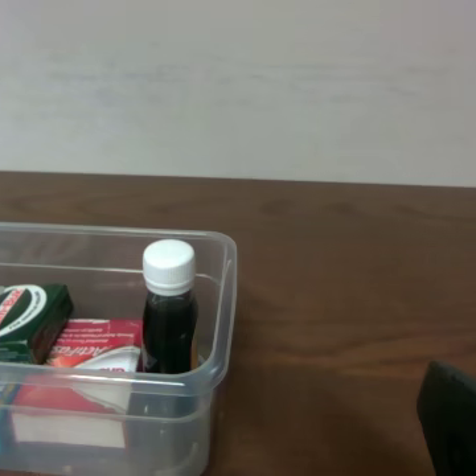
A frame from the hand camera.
Euclidean distance to the container seen at (147,436) from fingertips:
15.1cm.
the green Zam-Buk box seen at (12,324) left-right relation to gripper:
Left.
fingertip-to-dark bottle seen at (171,315) lateral offset:
2.1cm to the left.
forward gap from the jaw tips along the gripper's axis to the dark bottle seen at (171,315):
13.4cm.
the green Zam-Buk box seen at (12,324) distance from lens:
27.4cm.
